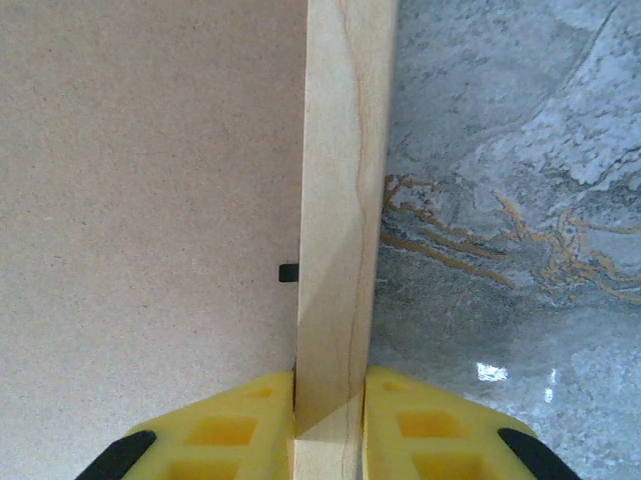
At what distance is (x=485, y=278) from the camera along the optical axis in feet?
0.288

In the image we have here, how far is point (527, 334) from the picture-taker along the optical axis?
89 mm

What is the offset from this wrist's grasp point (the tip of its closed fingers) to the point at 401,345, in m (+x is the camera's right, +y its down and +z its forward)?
(0.018, -0.010, 0.003)

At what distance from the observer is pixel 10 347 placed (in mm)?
121

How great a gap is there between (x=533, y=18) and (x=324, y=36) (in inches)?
1.56

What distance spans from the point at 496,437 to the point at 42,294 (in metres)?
0.122

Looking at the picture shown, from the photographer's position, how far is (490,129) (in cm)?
7.9

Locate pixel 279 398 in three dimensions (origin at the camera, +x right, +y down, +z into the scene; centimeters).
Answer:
(-0.8, 3.1, 7.6)

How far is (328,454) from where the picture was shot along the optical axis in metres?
0.092

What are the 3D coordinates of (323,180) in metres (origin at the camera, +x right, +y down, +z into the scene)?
(0.000, -0.012, 0.078)

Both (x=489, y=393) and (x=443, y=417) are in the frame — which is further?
(x=489, y=393)

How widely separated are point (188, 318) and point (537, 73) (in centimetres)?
10.0

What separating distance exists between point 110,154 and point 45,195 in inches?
0.95

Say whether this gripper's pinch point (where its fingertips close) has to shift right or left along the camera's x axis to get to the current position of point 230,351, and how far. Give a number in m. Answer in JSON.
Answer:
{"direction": "left", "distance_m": 0.026}

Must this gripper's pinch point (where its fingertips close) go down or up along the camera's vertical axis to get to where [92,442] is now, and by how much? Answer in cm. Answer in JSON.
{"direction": "down", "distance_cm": 3.0}

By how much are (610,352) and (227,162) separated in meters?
0.098

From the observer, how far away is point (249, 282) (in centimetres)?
10.0

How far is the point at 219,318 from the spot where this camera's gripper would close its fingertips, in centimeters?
3.4

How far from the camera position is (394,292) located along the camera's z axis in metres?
0.093

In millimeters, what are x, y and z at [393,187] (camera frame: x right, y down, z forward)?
(16, -12, 86)

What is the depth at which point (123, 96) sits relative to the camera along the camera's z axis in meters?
0.094

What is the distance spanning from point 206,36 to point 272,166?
0.105 feet

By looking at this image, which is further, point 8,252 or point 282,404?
point 8,252

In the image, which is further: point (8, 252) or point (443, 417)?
point (8, 252)

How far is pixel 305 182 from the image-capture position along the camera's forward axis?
0.258 feet
